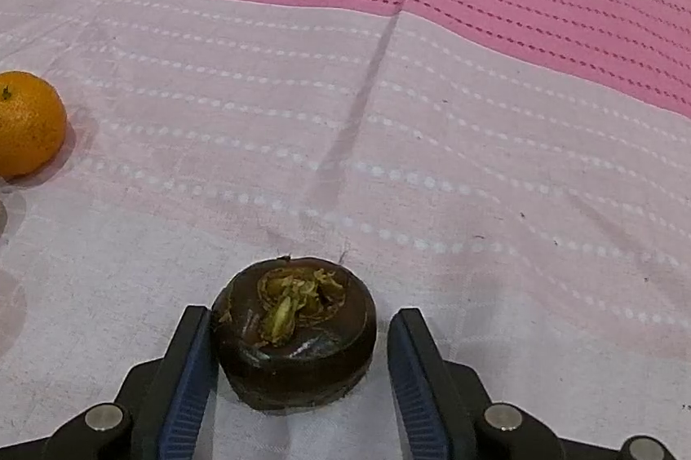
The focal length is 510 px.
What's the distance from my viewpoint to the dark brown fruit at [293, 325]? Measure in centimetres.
10.5
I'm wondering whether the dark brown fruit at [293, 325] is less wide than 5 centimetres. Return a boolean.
True
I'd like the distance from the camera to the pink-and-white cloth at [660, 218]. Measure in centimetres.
15.0
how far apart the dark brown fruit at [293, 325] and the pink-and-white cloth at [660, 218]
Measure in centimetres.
14.2
